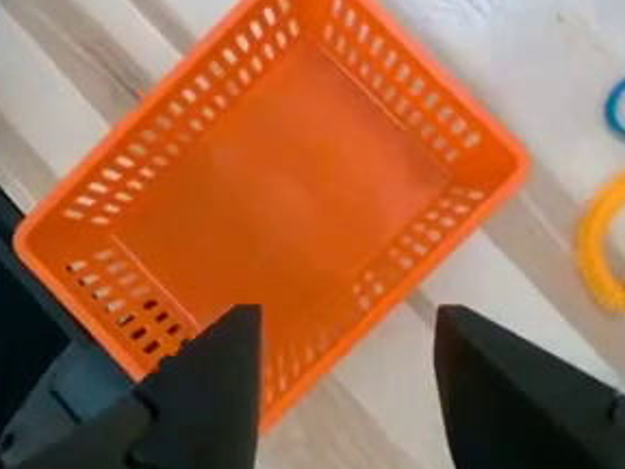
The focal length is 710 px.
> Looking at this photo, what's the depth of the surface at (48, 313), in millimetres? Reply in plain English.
The surface at (48, 313) has a depth from the camera of 306 mm.
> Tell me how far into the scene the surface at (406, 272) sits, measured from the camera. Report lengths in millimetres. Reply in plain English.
Measured from the camera, the surface at (406, 272) is 250 mm away.
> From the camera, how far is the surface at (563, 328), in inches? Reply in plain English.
The z-distance from the camera to the surface at (563, 328) is 11.8 in.
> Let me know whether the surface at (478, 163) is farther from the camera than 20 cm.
yes
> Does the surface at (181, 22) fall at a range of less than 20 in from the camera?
yes
